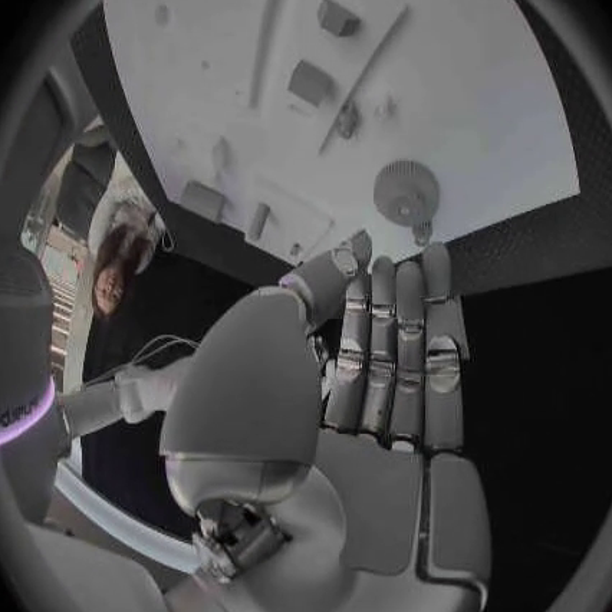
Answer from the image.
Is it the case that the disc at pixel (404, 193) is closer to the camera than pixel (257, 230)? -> yes
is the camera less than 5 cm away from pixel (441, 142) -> no
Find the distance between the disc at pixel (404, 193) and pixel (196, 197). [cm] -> Approximately 24.6 cm.
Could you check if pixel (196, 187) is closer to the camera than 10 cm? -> no
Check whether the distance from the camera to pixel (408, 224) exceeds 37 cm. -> no
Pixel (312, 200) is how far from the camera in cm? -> Approximately 20.5 cm.
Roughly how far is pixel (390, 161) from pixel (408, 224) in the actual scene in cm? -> 5.0 cm or so.
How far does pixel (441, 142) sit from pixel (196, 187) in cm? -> Looks like 27.3 cm.
